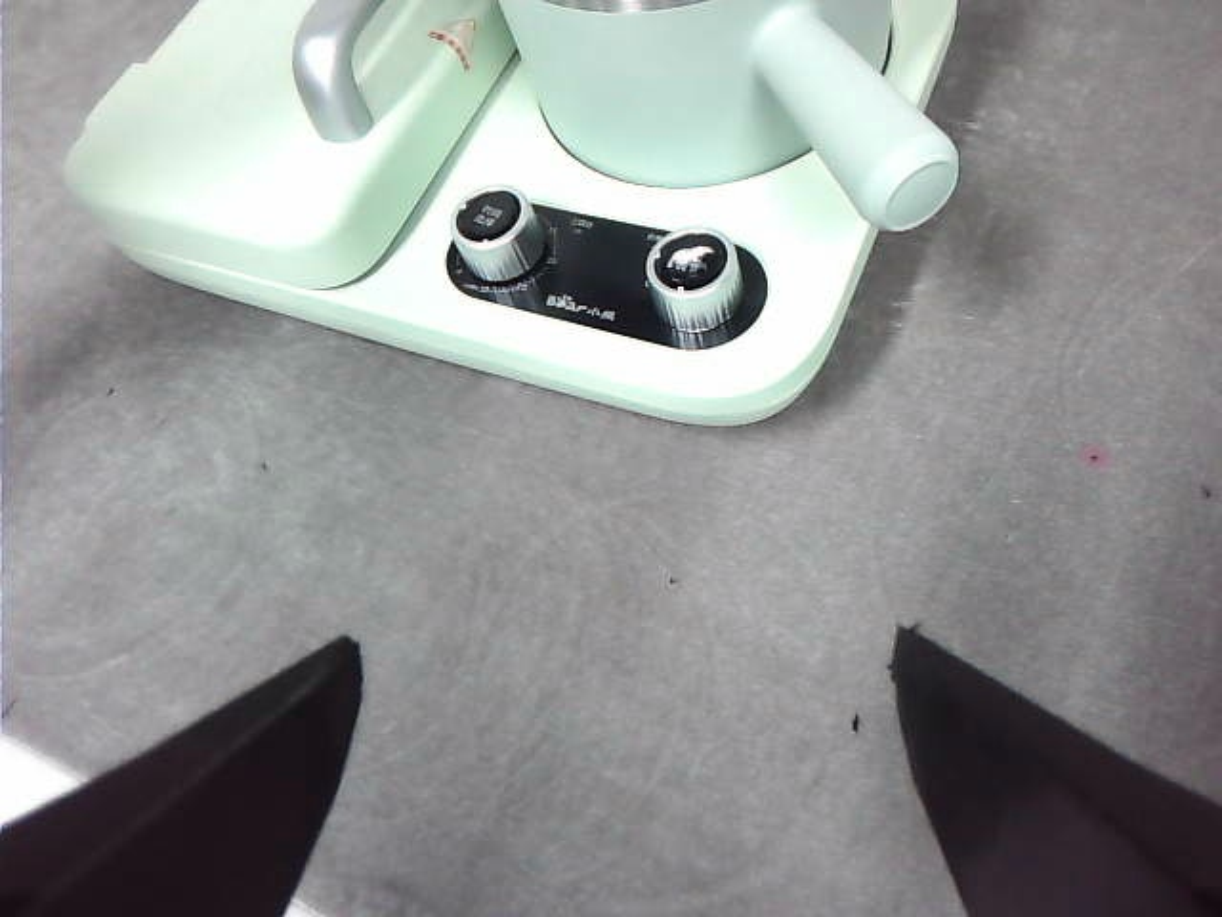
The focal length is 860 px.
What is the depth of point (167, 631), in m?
0.366
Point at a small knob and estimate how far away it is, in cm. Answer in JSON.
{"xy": [499, 230], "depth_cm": 33.2}
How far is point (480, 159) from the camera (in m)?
0.378
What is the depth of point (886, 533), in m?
0.322
